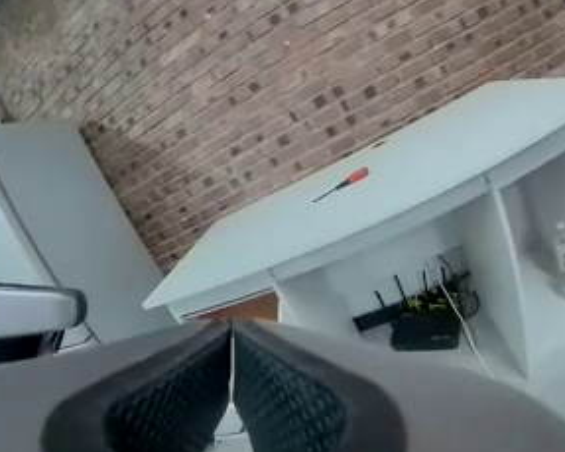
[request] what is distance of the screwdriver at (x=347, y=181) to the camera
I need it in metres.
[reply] It's 0.795m away.
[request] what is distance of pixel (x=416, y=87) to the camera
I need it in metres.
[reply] It's 0.989m away.
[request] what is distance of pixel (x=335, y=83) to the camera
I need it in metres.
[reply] It's 1.015m away.
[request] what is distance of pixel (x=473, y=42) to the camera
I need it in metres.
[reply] It's 0.899m away.
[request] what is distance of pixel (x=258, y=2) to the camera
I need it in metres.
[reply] It's 0.918m away.
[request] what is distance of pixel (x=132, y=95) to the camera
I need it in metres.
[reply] It's 1.096m away.
